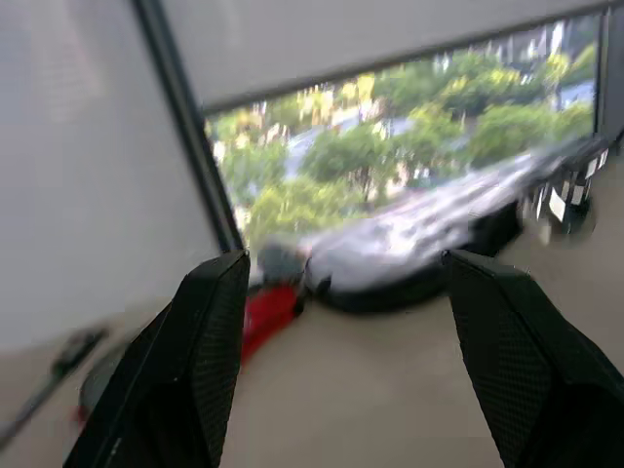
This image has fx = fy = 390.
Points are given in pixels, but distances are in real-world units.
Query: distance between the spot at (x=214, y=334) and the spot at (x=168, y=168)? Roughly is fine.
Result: 82 cm
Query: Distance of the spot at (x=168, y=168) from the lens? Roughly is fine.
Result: 81 cm
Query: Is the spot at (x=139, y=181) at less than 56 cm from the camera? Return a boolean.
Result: false
